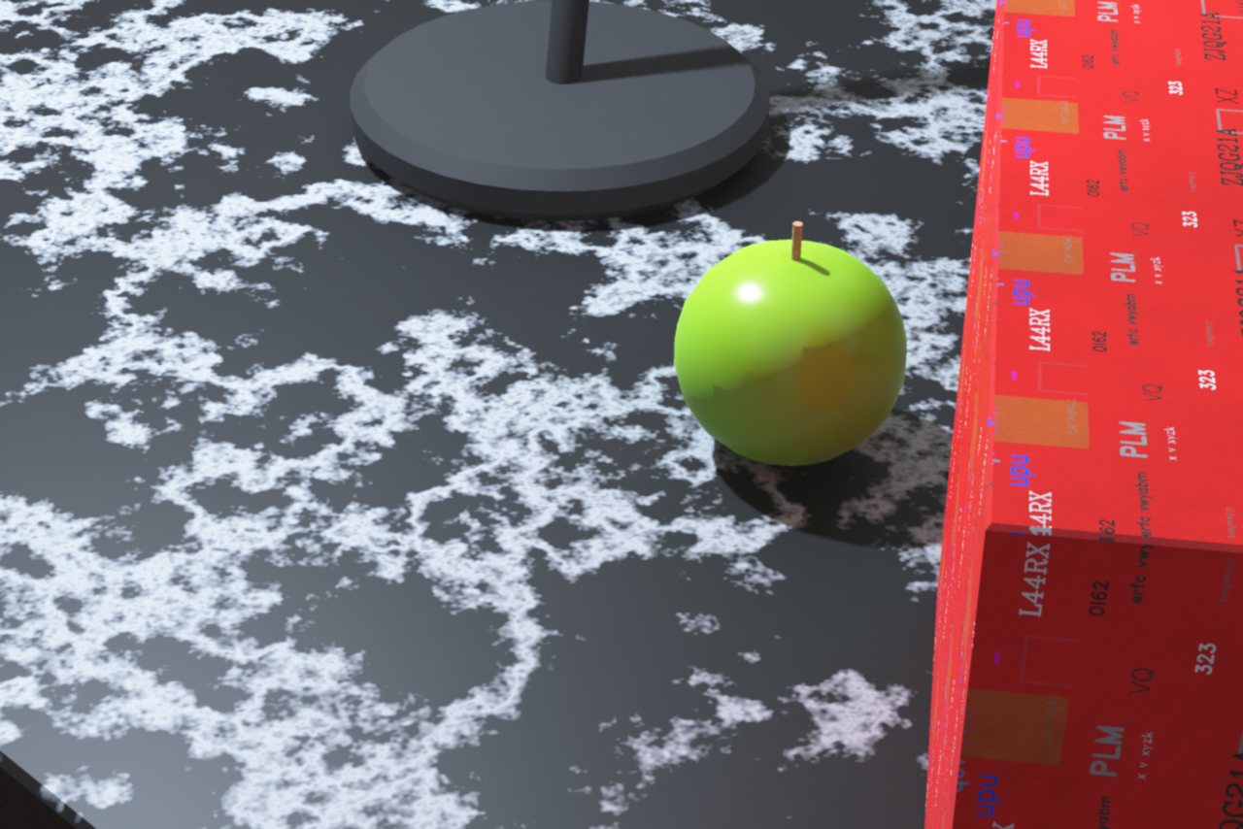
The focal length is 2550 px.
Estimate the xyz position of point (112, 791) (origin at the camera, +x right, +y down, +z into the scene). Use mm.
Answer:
(-112, 83, 561)

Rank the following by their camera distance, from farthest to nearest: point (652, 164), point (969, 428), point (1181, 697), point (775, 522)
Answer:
point (652, 164) → point (775, 522) → point (969, 428) → point (1181, 697)

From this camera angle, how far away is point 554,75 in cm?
82.4

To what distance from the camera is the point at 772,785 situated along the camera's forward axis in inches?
22.27

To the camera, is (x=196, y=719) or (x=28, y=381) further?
(x=28, y=381)

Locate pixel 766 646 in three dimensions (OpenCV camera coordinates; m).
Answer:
(0.035, 0.055, 0.608)

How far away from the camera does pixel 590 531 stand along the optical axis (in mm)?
646

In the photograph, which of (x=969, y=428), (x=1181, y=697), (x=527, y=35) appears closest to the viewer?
(x=1181, y=697)

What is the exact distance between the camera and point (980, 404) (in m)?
0.426

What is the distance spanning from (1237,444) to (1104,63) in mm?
132

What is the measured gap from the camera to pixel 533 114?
2.644 feet

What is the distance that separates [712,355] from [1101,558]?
0.957ft

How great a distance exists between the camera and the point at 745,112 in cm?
80.9

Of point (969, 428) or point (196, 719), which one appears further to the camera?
point (196, 719)

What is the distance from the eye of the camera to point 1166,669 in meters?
0.368

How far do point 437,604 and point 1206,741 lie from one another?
0.913 feet

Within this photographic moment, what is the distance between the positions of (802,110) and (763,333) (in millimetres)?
230

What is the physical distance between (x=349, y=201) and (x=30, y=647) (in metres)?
0.232

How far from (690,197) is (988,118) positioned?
27.1 centimetres

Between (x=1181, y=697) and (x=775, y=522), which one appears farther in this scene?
(x=775, y=522)

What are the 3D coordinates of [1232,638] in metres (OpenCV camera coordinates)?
(0.087, 0.032, 0.364)

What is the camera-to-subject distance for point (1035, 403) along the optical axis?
38.6 cm

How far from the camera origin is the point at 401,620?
614mm
